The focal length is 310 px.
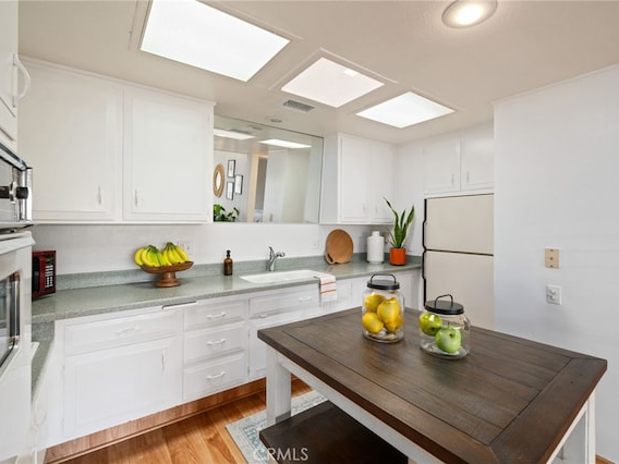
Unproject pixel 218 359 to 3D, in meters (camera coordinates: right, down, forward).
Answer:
(-0.64, 0.90, 2.17)

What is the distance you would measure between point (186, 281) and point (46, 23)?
1692 mm

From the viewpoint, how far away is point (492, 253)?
2.71 meters

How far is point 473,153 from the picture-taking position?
2905 mm

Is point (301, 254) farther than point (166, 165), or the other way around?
point (301, 254)

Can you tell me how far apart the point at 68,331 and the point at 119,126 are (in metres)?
1.28

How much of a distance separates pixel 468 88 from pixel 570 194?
94 cm

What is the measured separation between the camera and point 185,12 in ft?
4.53

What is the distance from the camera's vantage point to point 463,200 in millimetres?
2948

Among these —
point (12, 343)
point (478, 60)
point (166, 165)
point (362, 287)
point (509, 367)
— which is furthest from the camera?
point (362, 287)

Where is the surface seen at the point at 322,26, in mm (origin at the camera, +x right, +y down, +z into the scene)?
(61, -962, 1428)

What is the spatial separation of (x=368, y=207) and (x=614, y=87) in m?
2.15

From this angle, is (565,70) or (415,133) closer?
(565,70)

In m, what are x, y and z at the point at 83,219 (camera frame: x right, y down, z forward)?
(-1.41, -0.08, 1.95)

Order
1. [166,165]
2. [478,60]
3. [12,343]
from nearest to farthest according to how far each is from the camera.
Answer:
[12,343]
[478,60]
[166,165]

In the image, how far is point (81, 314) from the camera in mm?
1676

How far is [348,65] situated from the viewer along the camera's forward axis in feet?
5.79

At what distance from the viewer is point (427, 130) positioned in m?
3.06

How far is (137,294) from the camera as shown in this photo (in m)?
2.02

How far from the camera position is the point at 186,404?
7.02 feet

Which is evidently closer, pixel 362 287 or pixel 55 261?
pixel 55 261

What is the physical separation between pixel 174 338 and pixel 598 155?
2814 mm

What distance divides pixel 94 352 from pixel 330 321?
135 cm
